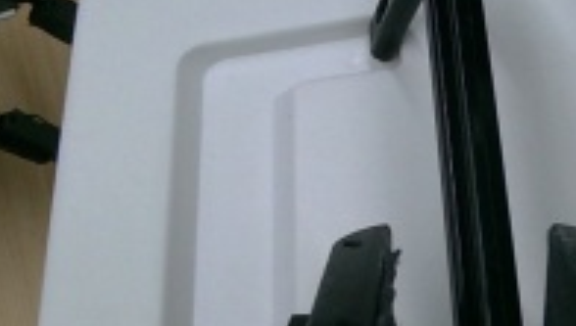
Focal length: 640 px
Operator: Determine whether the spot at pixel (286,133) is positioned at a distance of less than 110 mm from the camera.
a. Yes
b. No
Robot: b.
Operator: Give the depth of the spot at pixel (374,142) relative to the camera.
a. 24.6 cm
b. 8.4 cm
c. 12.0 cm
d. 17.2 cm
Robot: d.
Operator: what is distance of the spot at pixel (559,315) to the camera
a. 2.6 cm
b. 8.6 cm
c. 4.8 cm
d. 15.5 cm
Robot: b.
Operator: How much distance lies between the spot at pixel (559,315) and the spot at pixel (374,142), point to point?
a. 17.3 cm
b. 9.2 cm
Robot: b.
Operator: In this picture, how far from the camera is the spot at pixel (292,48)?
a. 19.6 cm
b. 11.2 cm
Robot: a.
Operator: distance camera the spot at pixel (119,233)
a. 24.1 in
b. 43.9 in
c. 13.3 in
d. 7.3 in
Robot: d.
